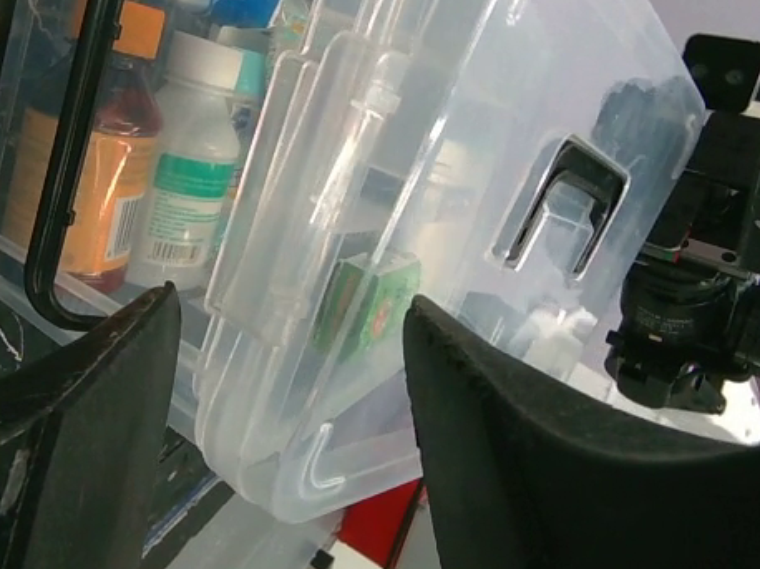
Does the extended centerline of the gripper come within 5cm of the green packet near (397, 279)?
Yes
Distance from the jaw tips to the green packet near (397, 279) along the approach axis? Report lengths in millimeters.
13
